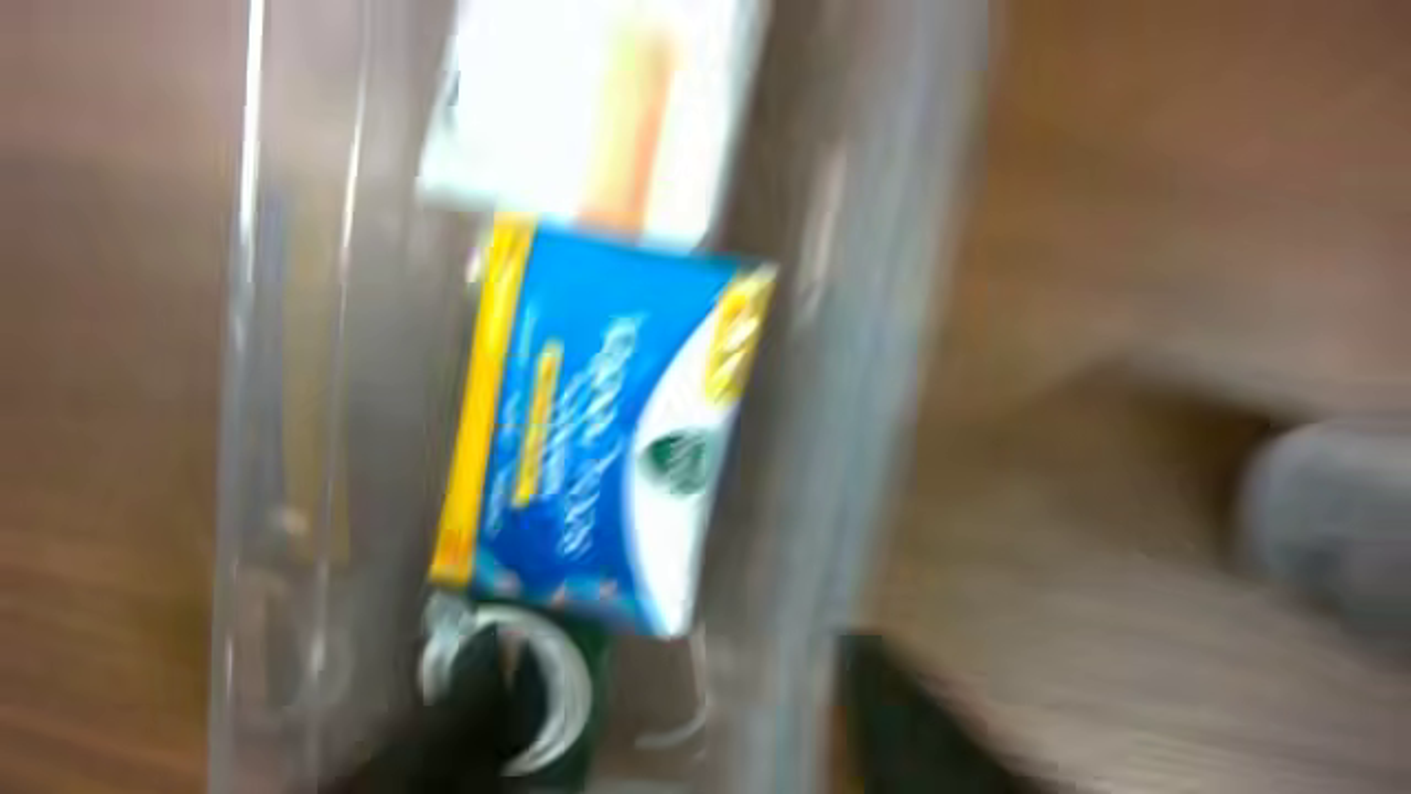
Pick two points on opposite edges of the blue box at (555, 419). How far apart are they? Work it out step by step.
Actual size: about 7.9 cm
Endpoints: (463, 401), (725, 453)
Size in the image = sqrt((725 - 463)^2 + (453 - 401)^2) = 267 px
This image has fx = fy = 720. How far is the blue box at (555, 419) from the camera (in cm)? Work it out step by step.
Depth = focal length * actual size / size in the image = 720 * 7.9 / 267 = 21.3 cm
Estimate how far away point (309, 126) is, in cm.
23.2
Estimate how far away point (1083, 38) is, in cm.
21.9
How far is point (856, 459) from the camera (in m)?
0.240
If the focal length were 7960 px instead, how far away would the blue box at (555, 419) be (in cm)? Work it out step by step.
Depth = focal length * actual size / size in the image = 7960 * 7.9 / 267 = 235.5 cm
